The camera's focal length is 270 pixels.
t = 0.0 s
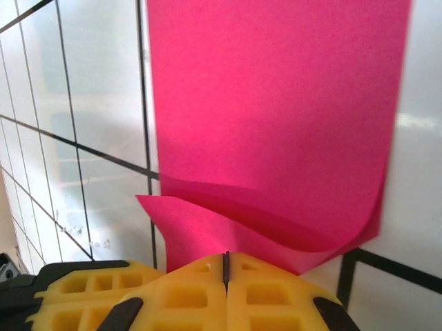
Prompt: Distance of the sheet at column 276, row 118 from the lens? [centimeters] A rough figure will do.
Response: 8

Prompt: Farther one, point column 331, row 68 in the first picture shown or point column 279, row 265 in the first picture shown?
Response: point column 279, row 265 in the first picture shown

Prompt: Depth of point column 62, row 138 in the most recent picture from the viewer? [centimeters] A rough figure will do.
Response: 23

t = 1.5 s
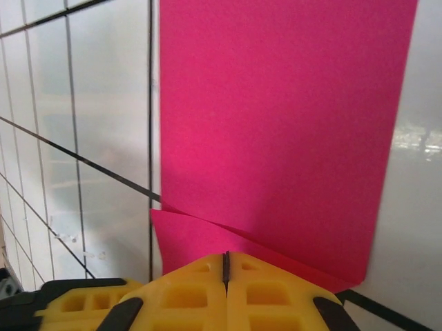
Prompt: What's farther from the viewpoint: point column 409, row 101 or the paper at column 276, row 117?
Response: paper at column 276, row 117

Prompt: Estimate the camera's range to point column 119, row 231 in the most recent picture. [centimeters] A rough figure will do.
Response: 18

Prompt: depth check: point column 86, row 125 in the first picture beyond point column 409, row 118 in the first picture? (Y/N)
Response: Y.

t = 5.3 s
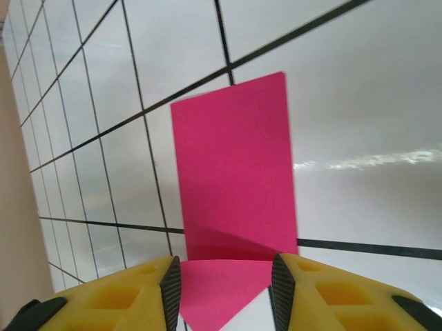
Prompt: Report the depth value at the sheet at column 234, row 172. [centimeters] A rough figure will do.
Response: 16

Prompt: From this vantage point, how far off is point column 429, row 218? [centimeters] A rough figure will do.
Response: 10

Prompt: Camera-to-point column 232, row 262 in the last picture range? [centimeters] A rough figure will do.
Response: 18

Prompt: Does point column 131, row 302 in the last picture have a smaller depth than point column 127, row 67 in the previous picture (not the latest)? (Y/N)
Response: Y.

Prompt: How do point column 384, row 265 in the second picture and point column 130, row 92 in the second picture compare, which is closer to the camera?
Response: point column 384, row 265 in the second picture

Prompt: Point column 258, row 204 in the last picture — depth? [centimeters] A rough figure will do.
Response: 16

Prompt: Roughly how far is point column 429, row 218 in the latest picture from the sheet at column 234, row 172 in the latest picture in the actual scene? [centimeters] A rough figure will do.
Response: 10

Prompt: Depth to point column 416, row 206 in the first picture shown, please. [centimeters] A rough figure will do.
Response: 6

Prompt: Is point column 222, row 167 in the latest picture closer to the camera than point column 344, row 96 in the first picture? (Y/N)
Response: N.

